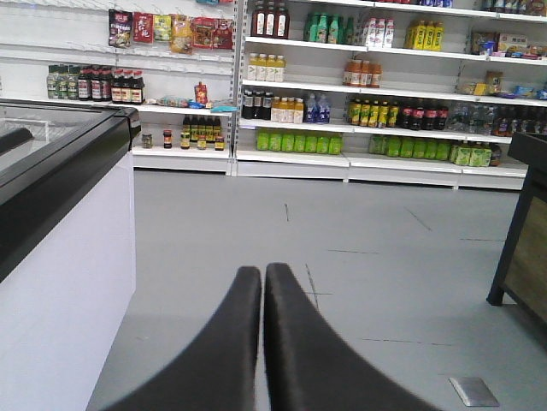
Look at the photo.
<question>Identify the one closer to the camera: the spot at (323, 155) or the spot at (545, 157). Use a full sentence.</question>
<answer>The nearer to the camera, of the spot at (323, 155) and the spot at (545, 157), is the spot at (545, 157).</answer>
<question>What's the difference between how far the spot at (489, 237) is and how far the spot at (267, 374) is from the camera (m)? A rough figure will do. Use a full sentence.</question>
<answer>The spot at (489, 237) is more remote from the camera than the spot at (267, 374) by 2.4m.</answer>
<question>Find out if the spot at (199, 86) is farther than 8m from the camera
Reply YES or NO.</question>
<answer>NO</answer>
<question>What's the length of the vector from the spot at (267, 374) to the spot at (545, 157) (m)? A rough figure will do. Use a full sentence.</question>
<answer>The segment joining the spot at (267, 374) and the spot at (545, 157) has a length of 1.7m.</answer>
